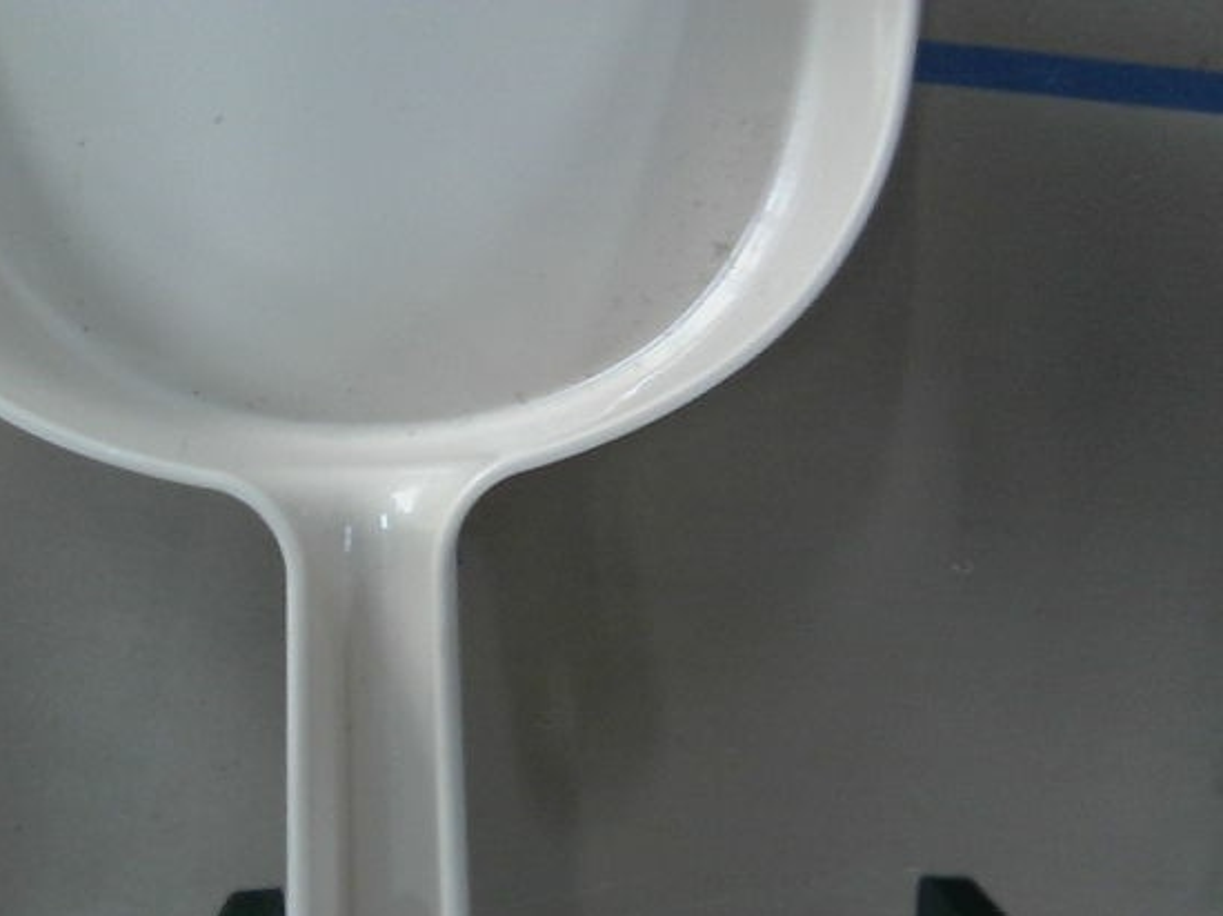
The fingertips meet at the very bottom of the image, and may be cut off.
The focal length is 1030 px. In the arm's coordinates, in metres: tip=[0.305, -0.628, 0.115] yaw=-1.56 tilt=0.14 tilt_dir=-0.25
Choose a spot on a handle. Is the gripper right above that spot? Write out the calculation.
Handle: at (374, 877)
Where the gripper would land: (547, 758)
Error right in the picture ~ -0.040 m
Error up in the picture ~ -0.014 m
Picture right, in the arm's axes = (cos(yaw), sin(yaw)) = (cos(-1.56), sin(-1.56)) = (0.011, -1.000)
Picture up, in the arm's axes = (-sin(yaw), cos(yaw)) = (1.000, 0.011)
Move = error right * picture right + error up * picture up = -0.040 * (0.011, -1.000) + (-0.014) * (1.000, 0.011) = (-0.014, 0.040) m
New position = tip + move = (0.305, -0.628) + (-0.014, 0.040) = (0.291, -0.588) m
Length of the move = sqrt((-0.014)**2 + 0.040**2) = 0.042 m
Lined up (within 0.02 m)? 0.042 >= 0.02, so no
